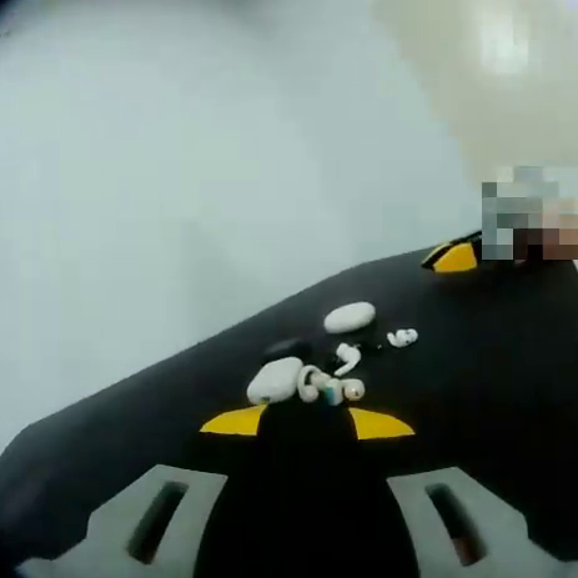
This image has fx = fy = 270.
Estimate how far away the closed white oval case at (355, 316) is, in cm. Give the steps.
True span: about 6.2 cm
Opposite edges: (324, 324), (375, 311)
Span in pixels = sqrt((375 - 324)^2 + (324 - 311)^2) = 53 px
Distance = focal length * true span / span in pixels = 270 * 6.2 / 53 = 31.6 cm
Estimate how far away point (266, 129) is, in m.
0.813
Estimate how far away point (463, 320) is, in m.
0.216
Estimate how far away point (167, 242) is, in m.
0.568
